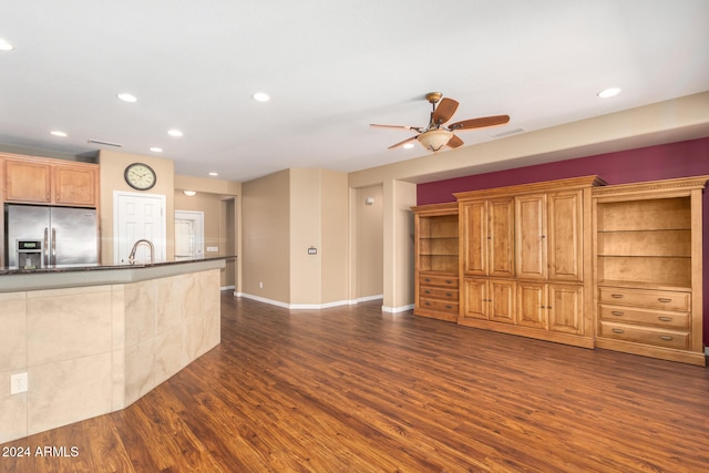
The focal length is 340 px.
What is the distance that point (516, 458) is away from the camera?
2023 mm

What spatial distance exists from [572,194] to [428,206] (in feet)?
7.43

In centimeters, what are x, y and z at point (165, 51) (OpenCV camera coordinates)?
(-144, -141, 261)

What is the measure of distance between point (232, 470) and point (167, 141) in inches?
178

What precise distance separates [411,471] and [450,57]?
2915 mm

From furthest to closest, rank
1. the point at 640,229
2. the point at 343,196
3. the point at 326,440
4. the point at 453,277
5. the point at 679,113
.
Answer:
the point at 343,196 > the point at 453,277 > the point at 640,229 > the point at 679,113 > the point at 326,440

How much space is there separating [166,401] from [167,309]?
2.68ft

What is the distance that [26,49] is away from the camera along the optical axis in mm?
2553

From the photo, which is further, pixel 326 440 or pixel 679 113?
pixel 679 113

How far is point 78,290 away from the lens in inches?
95.7

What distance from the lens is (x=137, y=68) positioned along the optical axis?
2.86 meters

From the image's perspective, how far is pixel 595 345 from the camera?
13.9 feet

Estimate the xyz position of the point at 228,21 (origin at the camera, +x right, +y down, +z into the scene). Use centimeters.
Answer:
(-83, -143, 227)

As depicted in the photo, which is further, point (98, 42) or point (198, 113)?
point (198, 113)

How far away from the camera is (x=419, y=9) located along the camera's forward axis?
219 cm

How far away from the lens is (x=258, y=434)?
2275 millimetres

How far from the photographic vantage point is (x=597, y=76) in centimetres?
305

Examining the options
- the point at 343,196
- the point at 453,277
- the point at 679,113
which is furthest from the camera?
the point at 343,196

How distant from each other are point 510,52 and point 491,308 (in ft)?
11.8

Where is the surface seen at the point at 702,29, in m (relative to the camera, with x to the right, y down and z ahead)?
(2.44, -1.45, 2.39)

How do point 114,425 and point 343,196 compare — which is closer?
point 114,425

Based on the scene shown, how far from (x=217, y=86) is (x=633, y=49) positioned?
3479 mm

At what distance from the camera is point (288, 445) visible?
216 cm
